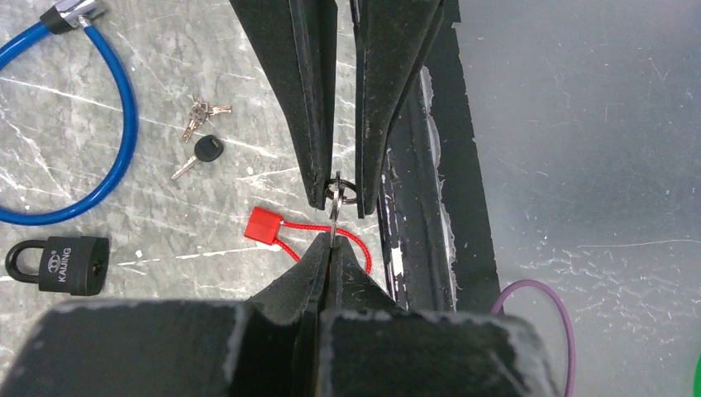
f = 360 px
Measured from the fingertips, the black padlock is 31.9 centimeters away.
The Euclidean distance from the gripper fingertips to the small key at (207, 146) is 28.8 centimeters.
